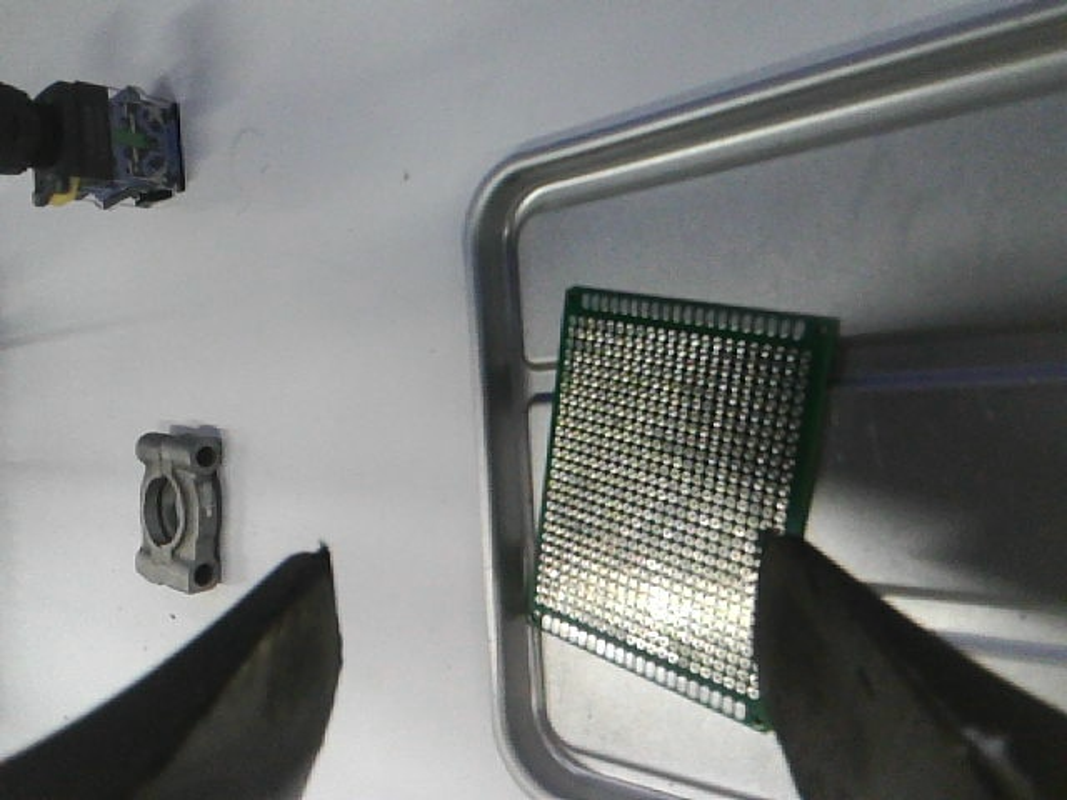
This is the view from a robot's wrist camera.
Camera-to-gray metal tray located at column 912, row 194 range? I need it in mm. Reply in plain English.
Relative to the camera, the gray metal tray located at column 912, row 194 sits at a depth of 140mm.
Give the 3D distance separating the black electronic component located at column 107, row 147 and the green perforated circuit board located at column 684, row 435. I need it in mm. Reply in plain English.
The vector from the black electronic component located at column 107, row 147 to the green perforated circuit board located at column 684, row 435 has a length of 219mm.
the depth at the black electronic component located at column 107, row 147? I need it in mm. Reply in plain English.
The camera depth at the black electronic component located at column 107, row 147 is 272mm.
